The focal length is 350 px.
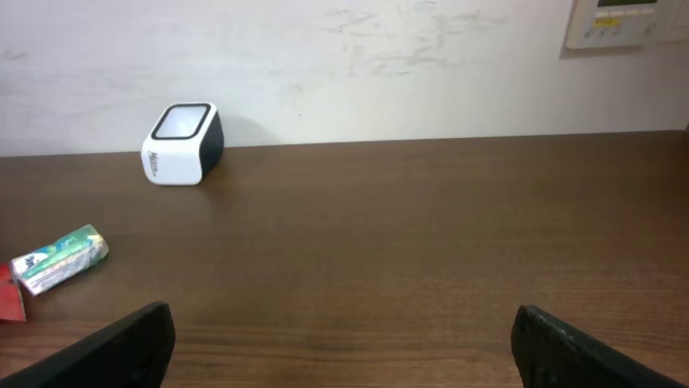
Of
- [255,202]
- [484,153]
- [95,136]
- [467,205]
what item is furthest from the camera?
[95,136]

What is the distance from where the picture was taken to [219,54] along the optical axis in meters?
0.550

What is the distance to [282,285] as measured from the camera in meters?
0.333

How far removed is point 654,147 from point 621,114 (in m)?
0.074

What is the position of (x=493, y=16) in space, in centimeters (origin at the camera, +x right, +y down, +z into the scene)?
(22.5, -26.0, 51.2)

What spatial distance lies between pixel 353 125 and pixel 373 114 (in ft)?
0.125

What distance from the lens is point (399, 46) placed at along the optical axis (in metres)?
0.538

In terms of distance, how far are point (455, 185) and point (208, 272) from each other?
0.328 meters

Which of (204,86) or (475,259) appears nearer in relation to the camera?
(475,259)

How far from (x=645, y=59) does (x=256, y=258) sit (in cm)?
64.8

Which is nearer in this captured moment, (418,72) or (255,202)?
(255,202)

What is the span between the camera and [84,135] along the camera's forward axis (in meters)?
0.631

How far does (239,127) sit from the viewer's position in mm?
616

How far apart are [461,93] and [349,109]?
186 mm

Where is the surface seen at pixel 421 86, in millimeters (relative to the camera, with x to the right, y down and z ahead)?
(131, -173, 569)

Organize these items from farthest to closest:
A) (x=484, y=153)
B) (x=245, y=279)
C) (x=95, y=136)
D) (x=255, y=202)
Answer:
(x=95, y=136), (x=484, y=153), (x=255, y=202), (x=245, y=279)

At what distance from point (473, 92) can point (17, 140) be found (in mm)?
822

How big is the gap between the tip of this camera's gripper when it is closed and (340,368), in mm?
187

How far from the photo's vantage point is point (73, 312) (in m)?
0.316

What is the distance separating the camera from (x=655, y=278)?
31.4 centimetres

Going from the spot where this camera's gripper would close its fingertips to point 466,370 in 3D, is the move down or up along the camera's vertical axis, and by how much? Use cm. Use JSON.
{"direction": "down", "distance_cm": 9.3}

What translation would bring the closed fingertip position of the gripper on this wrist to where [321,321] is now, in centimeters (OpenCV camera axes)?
(-1.7, 7.3, 19.8)

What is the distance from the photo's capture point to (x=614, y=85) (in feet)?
1.835

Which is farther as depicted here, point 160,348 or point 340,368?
point 340,368

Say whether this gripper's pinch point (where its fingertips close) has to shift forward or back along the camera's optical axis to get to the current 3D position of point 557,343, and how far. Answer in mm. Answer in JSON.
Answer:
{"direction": "back", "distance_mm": 20}

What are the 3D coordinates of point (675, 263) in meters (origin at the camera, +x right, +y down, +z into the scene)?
(0.317, 0.067, 0.329)

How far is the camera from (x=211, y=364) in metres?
0.264
